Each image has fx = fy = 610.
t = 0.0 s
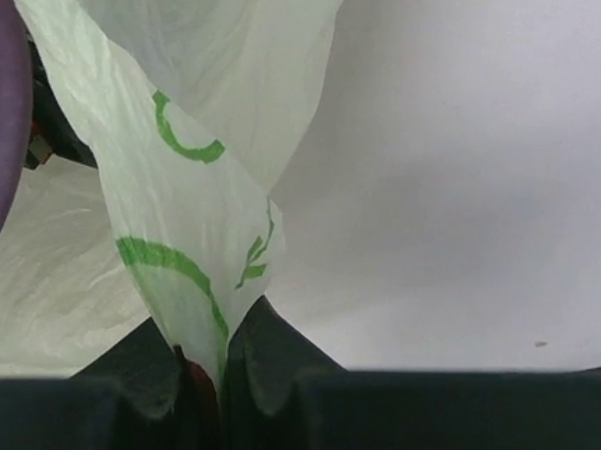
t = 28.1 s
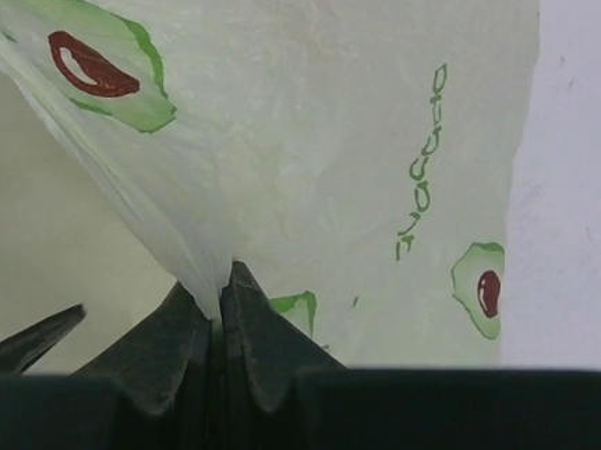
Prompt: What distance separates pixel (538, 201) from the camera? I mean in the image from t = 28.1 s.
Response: Pixel (538, 201) sits about 42.8 cm away.

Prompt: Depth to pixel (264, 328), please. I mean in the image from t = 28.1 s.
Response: Pixel (264, 328) sits about 9.8 cm away.

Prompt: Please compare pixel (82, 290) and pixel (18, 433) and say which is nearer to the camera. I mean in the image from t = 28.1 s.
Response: Pixel (18, 433) is closer.

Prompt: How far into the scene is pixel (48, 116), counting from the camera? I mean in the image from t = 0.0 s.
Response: Close to 19.8 cm.

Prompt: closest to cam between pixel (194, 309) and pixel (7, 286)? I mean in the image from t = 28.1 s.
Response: Pixel (194, 309) is closer to the camera.

